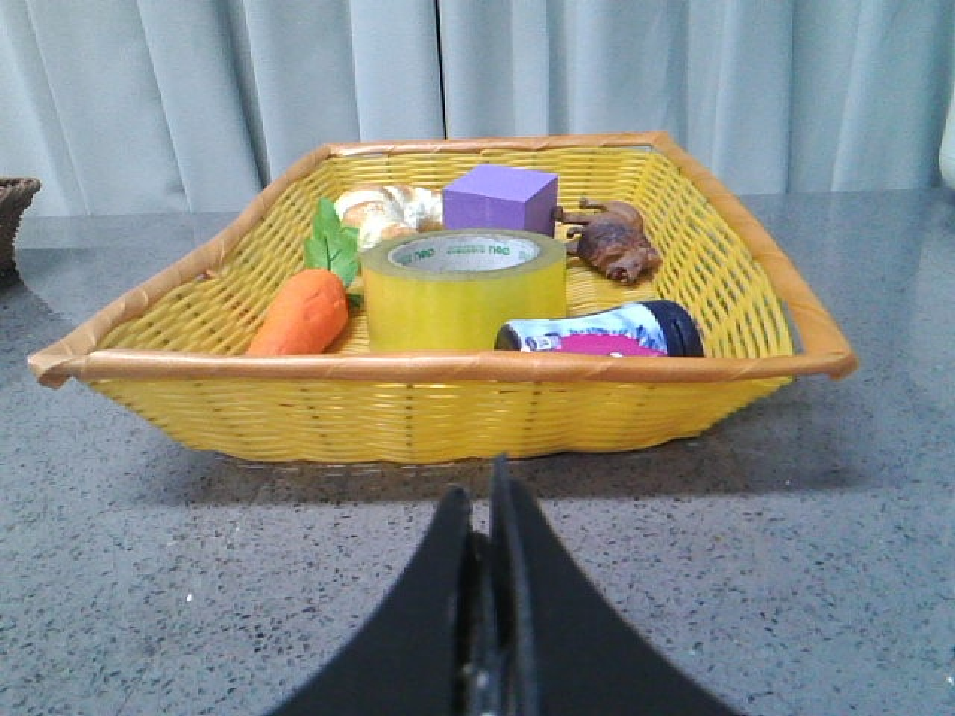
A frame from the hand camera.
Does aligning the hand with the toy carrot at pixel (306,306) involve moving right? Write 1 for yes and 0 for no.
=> 0
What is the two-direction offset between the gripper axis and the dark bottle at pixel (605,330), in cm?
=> Move 4.9cm to the right and 3.0cm down.
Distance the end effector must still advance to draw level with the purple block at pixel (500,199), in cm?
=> Looks like 36.9cm.
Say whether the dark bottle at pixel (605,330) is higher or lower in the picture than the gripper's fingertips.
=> In the picture, the dark bottle at pixel (605,330) appears higher than the gripper's fingertips.
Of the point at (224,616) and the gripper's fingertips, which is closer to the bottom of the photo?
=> The point at (224,616) is closer to the bottom edge than the gripper's fingertips.
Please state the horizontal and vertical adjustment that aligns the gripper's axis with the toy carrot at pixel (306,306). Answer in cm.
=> Move 9.2cm to the left and 4.8cm down.
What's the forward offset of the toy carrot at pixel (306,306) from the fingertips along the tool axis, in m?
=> Something like 0.270m.
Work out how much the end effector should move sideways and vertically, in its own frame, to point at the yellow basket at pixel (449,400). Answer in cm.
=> It's 1.2cm to the left and 4.1cm down.
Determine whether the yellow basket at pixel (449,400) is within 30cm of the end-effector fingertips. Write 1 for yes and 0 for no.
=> 1
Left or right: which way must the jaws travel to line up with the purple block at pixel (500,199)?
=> Easy: right.
